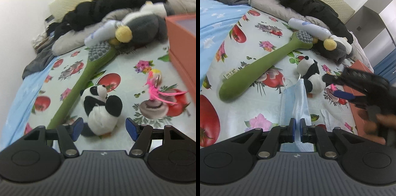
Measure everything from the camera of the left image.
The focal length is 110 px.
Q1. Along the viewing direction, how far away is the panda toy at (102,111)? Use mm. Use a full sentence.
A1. The panda toy at (102,111) appears at a camera distance of 190 mm.

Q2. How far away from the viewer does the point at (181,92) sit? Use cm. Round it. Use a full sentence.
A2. The distance from the camera to the point at (181,92) is 18 cm.

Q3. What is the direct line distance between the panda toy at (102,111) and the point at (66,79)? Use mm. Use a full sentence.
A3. The distance from the panda toy at (102,111) to the point at (66,79) is 280 mm.

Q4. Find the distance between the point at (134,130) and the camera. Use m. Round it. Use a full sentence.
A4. In this image, the depth of the point at (134,130) is roughly 0.10 m.

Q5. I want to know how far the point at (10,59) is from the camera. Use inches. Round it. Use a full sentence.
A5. The distance from the camera to the point at (10,59) is 44 in.

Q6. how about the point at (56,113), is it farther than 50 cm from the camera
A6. No.

